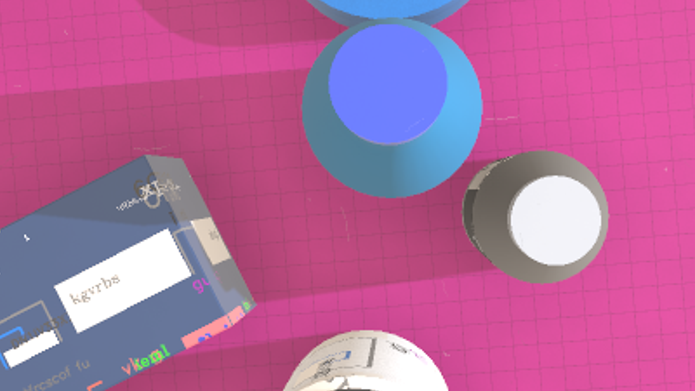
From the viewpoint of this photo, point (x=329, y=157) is 37.5 centimeters away.
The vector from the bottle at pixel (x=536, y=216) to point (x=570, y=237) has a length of 1.3 centimeters.
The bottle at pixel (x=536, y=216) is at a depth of 38.7 centimeters.
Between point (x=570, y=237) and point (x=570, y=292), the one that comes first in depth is point (x=570, y=237).
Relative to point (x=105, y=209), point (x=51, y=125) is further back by 8.0 centimeters.
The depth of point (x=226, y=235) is 52.7 centimeters.
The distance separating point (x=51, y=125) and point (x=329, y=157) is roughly 20.3 centimeters.
